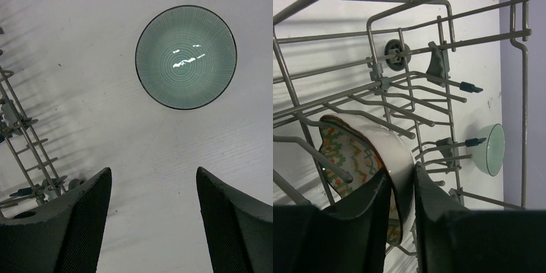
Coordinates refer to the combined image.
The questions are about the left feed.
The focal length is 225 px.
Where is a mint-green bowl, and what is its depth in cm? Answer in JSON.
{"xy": [186, 56], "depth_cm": 28.8}
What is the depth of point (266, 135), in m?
0.308
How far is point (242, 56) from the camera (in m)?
0.292
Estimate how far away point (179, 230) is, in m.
0.350
